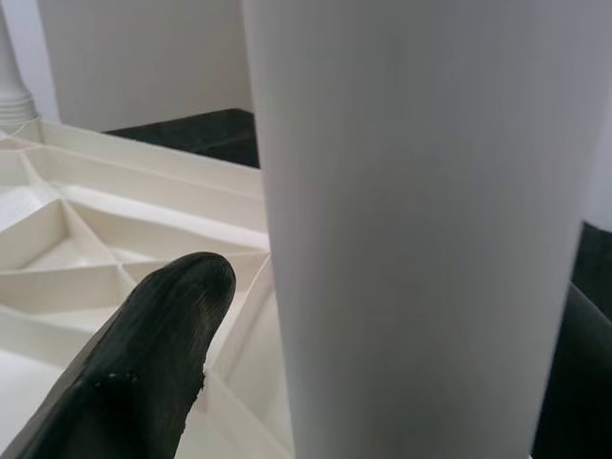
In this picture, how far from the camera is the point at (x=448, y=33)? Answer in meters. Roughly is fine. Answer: The point at (x=448, y=33) sits about 0.04 m away.
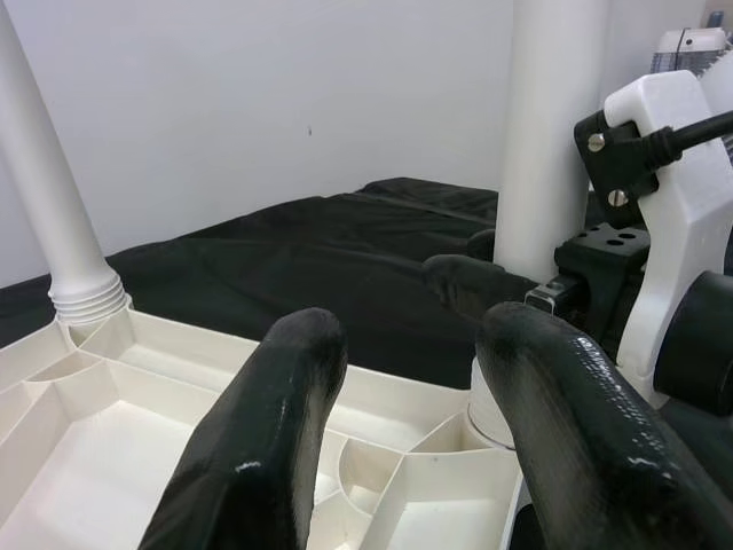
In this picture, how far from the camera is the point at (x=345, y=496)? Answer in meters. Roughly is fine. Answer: The point at (x=345, y=496) sits about 0.22 m away.
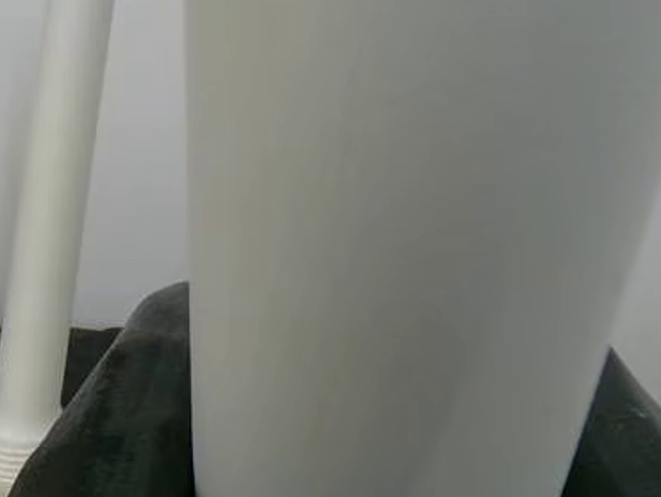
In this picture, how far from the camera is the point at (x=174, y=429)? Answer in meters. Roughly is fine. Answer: The point at (x=174, y=429) sits about 0.06 m away.
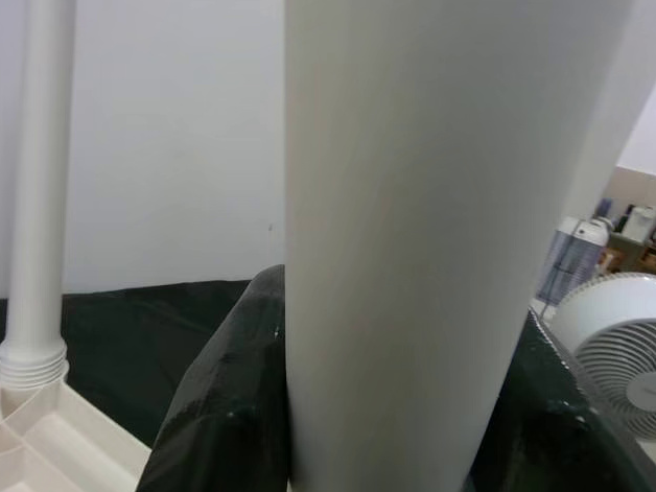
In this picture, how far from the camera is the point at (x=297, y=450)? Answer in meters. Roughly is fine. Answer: The point at (x=297, y=450) sits about 0.06 m away.
